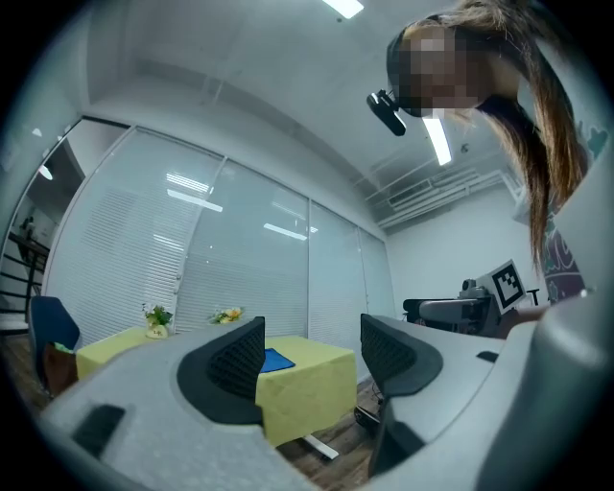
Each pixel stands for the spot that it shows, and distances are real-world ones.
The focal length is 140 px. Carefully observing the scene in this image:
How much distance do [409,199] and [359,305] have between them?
2207 mm

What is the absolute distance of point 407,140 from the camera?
1822 mm

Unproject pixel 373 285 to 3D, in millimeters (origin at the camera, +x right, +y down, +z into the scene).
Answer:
(1030, 665, 2236)

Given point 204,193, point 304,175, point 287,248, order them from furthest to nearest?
point 304,175 → point 287,248 → point 204,193

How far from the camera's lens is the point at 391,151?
207.6 centimetres

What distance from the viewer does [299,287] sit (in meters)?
1.353

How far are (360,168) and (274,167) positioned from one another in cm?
166.6

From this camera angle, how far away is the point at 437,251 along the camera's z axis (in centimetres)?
224.1

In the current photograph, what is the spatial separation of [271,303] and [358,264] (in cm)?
144.1

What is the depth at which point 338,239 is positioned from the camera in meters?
1.970

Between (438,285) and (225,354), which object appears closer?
(225,354)

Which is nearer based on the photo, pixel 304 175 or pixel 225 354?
pixel 225 354

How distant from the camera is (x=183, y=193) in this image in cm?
88.8

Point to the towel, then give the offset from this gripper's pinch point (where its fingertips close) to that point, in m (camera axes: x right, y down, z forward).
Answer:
[277,361], offset (-0.160, 0.477, 0.439)

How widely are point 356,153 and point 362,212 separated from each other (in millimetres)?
1091

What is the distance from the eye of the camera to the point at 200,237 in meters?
0.913

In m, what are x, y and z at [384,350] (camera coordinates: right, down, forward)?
(0.040, 0.058, 0.064)

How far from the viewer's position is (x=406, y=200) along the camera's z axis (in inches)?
97.58
